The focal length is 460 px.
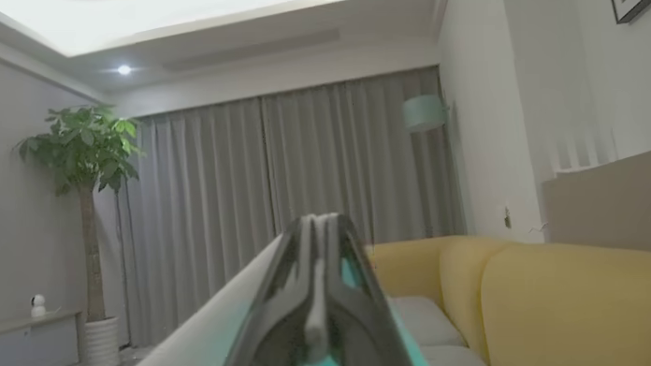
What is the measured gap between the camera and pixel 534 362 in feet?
3.334

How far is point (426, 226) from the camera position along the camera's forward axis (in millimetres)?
3834

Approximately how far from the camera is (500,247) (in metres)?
1.686

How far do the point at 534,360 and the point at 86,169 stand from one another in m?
3.357

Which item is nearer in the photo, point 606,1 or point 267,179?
point 606,1

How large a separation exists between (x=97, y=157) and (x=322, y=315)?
3730 mm

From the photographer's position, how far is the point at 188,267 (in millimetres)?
4046

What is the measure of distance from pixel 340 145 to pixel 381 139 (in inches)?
13.77

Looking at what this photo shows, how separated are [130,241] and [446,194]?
9.203ft

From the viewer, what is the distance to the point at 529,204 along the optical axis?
192.1 cm

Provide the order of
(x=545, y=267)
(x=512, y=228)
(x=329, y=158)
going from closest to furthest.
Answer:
(x=545, y=267), (x=512, y=228), (x=329, y=158)

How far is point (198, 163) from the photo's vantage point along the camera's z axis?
13.595ft

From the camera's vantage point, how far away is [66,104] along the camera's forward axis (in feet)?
11.948

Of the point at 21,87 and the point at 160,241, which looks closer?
the point at 21,87

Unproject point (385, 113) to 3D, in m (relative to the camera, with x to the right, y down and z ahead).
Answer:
(0.518, -0.595, 3.992)

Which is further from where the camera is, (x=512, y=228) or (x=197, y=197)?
(x=197, y=197)

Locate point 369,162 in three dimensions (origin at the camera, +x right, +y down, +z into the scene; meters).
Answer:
(0.380, -0.175, 3.967)

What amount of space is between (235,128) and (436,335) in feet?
9.449

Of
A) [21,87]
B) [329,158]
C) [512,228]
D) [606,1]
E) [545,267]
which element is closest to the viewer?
[545,267]

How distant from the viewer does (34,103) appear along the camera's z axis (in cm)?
327.8

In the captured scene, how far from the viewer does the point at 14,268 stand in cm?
286.1

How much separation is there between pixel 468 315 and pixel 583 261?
0.902 m

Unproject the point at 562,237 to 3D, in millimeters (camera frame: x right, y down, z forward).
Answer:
(842, 193, 1644)
